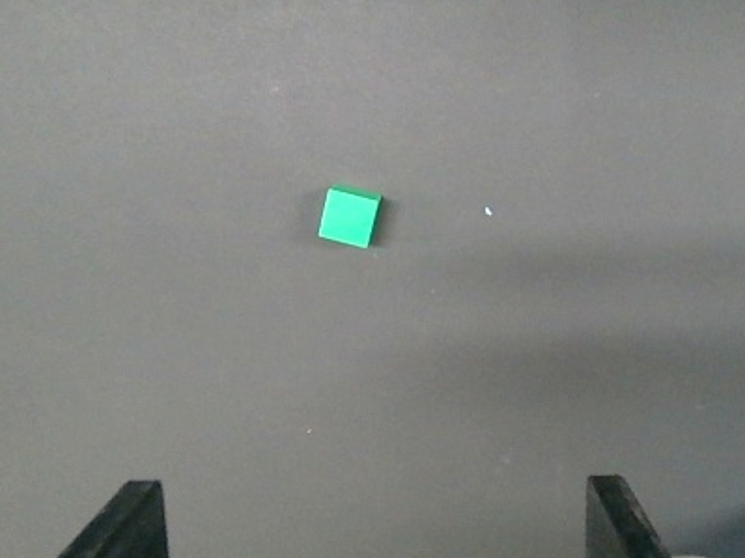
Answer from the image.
In the eye-in-hand camera, the up/down gap between the gripper's aim and the green cube is 6 cm up.
Along where the gripper points, the separation between its tips and the green cube is 35 cm.
The lateral correction needed for the green cube is to the left.
